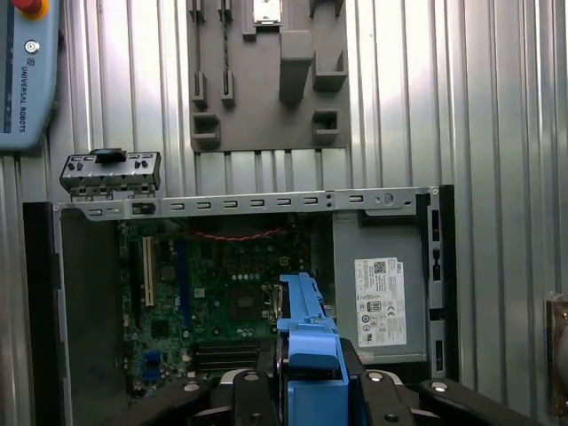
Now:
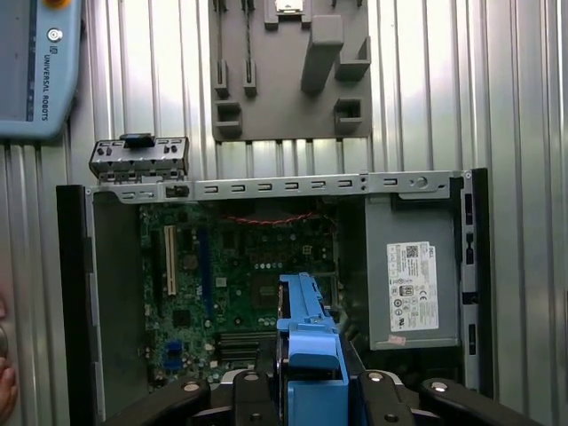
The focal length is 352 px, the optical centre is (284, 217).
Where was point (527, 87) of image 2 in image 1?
[506, 97]
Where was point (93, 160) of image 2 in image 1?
[64, 175]
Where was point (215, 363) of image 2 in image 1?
[192, 374]
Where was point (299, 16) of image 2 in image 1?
[277, 27]
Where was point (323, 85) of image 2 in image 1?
[301, 96]
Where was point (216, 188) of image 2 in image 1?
[182, 205]
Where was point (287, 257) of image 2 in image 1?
[264, 269]
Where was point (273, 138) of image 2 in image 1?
[252, 149]
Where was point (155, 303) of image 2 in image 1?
[133, 313]
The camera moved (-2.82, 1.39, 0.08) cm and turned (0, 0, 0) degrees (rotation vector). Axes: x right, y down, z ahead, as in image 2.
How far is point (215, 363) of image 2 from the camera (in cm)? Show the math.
Match in image 1: (192, 374)
Lens distortion: small
Corrected for the turn = (192, 374) rotated by (0, 0, 0) degrees = (192, 374)
Shift in x = 192 − 215 = -23 px
Pixels from centre = 192 − 284 = -92 px
Depth = (focal length × move right − pixels from centre × move ahead) ÷ shift = (352 × (-2.82) − (-92) × 0.08) ÷ (-23) = (-992.64 − (-7.36)) ÷ (-23) = -985.28 ÷ (-23) = 42.8 cm
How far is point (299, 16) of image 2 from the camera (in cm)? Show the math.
Match in image 1: (277, 27)
Lens distortion: small
Corrected for the turn = (277, 27) rotated by (0, 0, 0) degrees = (277, 27)
Shift in x = 277 − 299 = -22 px
Pixels from centre = 277 − 284 = -7 px
Depth = (focal length × move right − pixels from centre × move ahead) ÷ shift = (352 × (-2.82) − (-7) × 0.08) ÷ (-22) = (-992.64 − (-0.56)) ÷ (-22) = -992.08 ÷ (-22) = 45.1 cm
